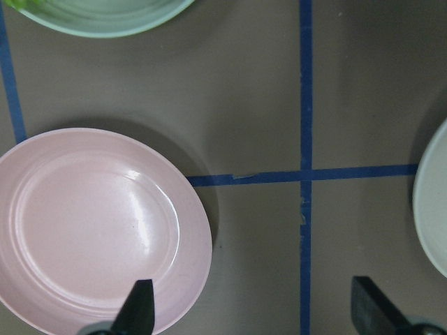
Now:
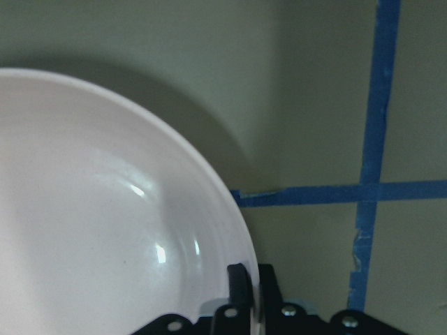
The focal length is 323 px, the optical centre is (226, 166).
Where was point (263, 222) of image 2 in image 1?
[245, 194]
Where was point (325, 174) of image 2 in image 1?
[280, 164]
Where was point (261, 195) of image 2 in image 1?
[243, 177]
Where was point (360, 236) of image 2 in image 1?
[303, 202]
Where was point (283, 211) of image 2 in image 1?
[256, 187]
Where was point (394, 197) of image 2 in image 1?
[322, 177]
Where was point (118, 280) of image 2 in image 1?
[156, 233]
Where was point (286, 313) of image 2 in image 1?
on the gripper
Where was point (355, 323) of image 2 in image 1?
on the gripper
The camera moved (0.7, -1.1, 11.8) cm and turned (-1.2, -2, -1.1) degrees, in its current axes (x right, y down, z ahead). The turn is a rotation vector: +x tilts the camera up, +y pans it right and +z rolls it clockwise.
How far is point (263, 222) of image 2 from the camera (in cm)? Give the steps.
Match in image 1: (245, 194)
Lens distortion: small
Without the rotation = (245, 194) rotated by (1.2, 2, 1.1) degrees = (256, 188)
Shift in y = 188 - 222 = -34 px
Pixels from centre = 188 - 166 = 22 px
Depth = (focal length * move down - pixels from centre * move ahead) / shift = (323 * (-1.1) - 22 * 11.8) / (-34) = (-355.3 - 259.6) / (-34) = -614.9 / (-34) = 18.1 cm
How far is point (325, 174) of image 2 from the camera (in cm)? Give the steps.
Match in image 1: (280, 164)
Lens distortion: small
Without the rotation = (280, 164) rotated by (1.2, 2, 1.1) degrees = (292, 158)
Shift in x = 292 - 325 = -33 px
Pixels from centre = 292 - 226 = 66 px
Depth = (focal length * move right - pixels from centre * move ahead) / shift = (323 * 0.7 - 66 * 11.8) / (-33) = (226.1 - 778.8) / (-33) = -552.7 / (-33) = 16.7 cm
